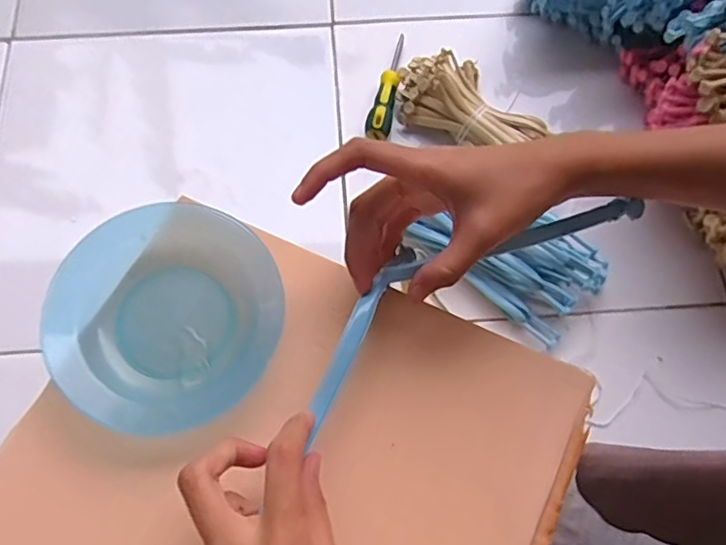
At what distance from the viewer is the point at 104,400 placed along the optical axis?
318mm

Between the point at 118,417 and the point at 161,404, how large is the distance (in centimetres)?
2.2

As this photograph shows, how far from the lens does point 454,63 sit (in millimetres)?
672

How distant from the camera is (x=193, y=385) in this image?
13.06 inches

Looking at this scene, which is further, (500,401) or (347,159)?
(500,401)

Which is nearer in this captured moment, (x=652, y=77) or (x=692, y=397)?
(x=692, y=397)

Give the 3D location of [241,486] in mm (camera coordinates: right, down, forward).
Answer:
(-61, 107, 295)

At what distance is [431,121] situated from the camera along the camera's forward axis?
2.153ft

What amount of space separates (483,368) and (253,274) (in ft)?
0.475

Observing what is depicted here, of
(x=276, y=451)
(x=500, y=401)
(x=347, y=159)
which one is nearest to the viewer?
(x=276, y=451)

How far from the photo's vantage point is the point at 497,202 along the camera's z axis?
297mm

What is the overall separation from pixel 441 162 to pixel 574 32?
515mm

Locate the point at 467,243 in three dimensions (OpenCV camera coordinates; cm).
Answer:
(5.4, -1.5, 30.1)

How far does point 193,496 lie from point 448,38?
71.4cm

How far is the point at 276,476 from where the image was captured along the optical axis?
25.8 cm

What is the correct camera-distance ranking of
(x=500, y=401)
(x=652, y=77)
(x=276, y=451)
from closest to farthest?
(x=276, y=451)
(x=500, y=401)
(x=652, y=77)

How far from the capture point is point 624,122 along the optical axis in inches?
29.83

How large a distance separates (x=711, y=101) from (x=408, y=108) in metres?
0.295

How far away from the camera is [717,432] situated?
558 millimetres

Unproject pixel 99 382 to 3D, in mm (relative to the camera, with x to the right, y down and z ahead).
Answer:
(-144, 60, 322)

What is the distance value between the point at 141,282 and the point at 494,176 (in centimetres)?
21.4

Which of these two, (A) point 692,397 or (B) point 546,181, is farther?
(A) point 692,397

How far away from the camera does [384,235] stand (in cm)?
35.0
